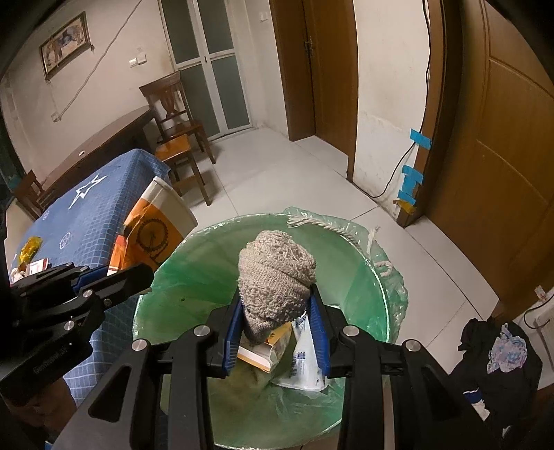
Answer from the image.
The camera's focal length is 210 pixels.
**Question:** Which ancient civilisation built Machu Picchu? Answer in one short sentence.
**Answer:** Machu Picchu was built by the Inca.

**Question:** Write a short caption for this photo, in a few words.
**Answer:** Gripper holding cloth over a lined bin

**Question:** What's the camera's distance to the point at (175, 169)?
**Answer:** 5.6 ft

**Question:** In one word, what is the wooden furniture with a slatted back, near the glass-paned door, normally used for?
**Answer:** Sitting

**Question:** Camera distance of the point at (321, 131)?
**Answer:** 6.1 ft

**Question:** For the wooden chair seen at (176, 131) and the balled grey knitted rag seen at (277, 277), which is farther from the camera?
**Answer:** the wooden chair

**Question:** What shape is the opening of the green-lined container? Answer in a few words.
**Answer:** Roughly round

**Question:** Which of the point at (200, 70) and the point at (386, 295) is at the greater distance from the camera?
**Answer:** the point at (200, 70)

